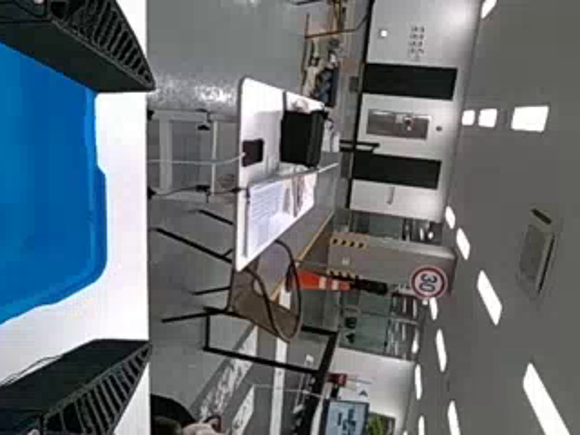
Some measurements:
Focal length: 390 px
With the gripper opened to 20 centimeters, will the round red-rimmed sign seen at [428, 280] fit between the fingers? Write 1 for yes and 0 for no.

0

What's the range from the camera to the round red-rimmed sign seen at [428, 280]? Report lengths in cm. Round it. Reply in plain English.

The round red-rimmed sign seen at [428, 280] lies at roughly 496 centimeters from the camera.

